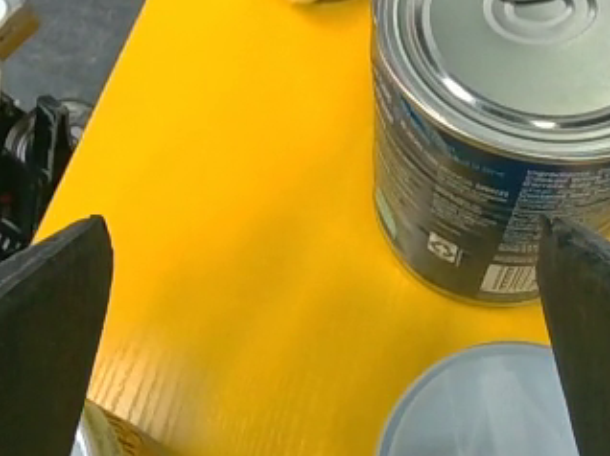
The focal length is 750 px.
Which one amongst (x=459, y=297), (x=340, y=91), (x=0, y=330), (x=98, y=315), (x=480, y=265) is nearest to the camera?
(x=0, y=330)

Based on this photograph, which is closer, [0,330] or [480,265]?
[0,330]

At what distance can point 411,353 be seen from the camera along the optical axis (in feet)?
0.84

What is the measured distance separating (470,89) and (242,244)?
0.418ft

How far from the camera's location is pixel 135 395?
0.846 feet

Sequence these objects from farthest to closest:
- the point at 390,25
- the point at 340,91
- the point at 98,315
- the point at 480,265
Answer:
the point at 340,91 → the point at 480,265 → the point at 390,25 → the point at 98,315

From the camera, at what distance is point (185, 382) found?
258 millimetres

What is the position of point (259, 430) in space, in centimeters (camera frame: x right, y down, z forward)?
(-1.4, 6.5, 25.0)

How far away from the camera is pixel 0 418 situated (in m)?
0.10

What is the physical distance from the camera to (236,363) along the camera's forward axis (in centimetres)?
26.0

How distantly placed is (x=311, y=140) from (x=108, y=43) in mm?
524

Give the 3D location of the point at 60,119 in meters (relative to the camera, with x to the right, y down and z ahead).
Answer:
(-0.155, -0.069, 0.475)

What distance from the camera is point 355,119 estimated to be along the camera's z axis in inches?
11.52

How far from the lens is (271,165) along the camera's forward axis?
0.29 metres

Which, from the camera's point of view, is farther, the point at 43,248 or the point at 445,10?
the point at 445,10

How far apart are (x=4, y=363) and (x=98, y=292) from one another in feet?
0.14

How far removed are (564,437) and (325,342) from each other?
0.330ft

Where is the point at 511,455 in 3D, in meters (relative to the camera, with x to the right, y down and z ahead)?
(0.047, 0.052, 0.175)

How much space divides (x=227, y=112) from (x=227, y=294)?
0.07 m

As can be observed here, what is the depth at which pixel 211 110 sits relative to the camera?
0.30 metres

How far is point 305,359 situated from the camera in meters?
0.26

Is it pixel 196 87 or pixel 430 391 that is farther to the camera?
pixel 196 87

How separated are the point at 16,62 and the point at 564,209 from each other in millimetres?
689
